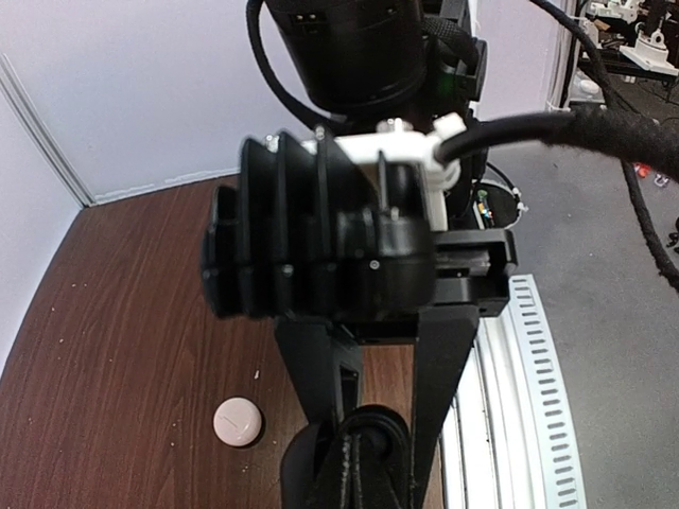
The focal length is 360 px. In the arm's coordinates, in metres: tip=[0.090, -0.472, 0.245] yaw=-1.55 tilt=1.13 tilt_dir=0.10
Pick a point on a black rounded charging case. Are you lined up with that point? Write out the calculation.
Black rounded charging case: at (302, 467)
Going straight down, the gripper lands at: (396, 494)
Error right in the image ~ -0.014 m
Error up in the image ~ -0.005 m (measured parallel to the ground, though from here the point appears above the landing spot)
Image right, in the arm's axes = (cos(yaw), sin(yaw)) = (cos(-1.55), sin(-1.55)) = (0.021, -1.000)
Image up, in the arm's axes = (-sin(yaw), cos(yaw)) = (1.000, 0.021)
Move = error right * image right + error up * image up = -0.014 * (0.021, -1.000) + (-0.005) * (1.000, 0.021) = (-0.005, 0.014) m
New position = tip + move = (0.090, -0.472) + (-0.005, 0.014) = (0.085, -0.458) m
Length of the move = sqrt((-0.005)**2 + 0.014**2) = 0.015 m
Lined up (within 0.02 m)? 0.015 < 0.02, so yes
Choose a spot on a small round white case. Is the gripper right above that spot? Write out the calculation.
Small round white case: at (239, 421)
Going straight down, the gripper lands at: (396, 494)
Error right in the image ~ -0.144 m
Error up in the image ~ 0.066 m
Image right, in the arm's axes = (cos(yaw), sin(yaw)) = (cos(-1.55), sin(-1.55)) = (0.021, -1.000)
Image up, in the arm's axes = (-sin(yaw), cos(yaw)) = (1.000, 0.021)
Move = error right * image right + error up * image up = -0.144 * (0.021, -1.000) + 0.066 * (1.000, 0.021) = (0.063, 0.145) m
New position = tip + move = (0.090, -0.472) + (0.063, 0.145) = (0.153, -0.327) m
Length of the move = sqrt(0.063**2 + 0.145**2) = 0.158 m
Lined up (within 0.02 m)? 0.158 >= 0.02, so no
